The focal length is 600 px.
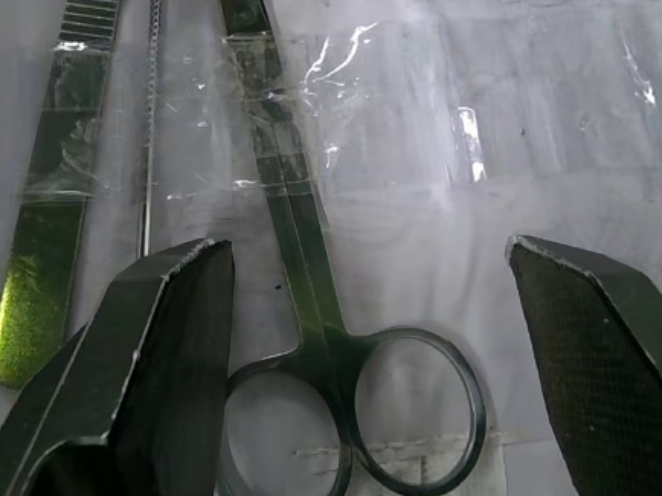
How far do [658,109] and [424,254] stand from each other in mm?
60

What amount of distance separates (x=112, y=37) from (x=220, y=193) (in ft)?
0.125

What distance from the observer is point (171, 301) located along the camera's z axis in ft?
0.246

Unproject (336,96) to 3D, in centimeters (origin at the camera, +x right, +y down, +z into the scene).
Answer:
(0.1, -3.0, 11.7)

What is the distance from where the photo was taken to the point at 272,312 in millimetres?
107

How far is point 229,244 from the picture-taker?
0.105 metres

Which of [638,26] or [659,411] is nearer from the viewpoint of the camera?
[659,411]

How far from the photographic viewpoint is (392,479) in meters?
0.103

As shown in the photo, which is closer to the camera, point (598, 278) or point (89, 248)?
point (598, 278)

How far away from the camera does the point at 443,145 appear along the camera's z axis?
118 millimetres

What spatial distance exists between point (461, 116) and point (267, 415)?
0.067 metres

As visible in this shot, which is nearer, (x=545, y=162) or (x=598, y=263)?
(x=598, y=263)

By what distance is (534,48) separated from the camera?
12.5 centimetres

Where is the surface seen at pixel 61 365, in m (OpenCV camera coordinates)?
(-0.029, 0.012, 0.063)

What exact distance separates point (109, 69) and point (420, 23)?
0.063m

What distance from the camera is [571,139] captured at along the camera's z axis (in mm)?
121

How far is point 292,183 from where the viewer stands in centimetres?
11.2
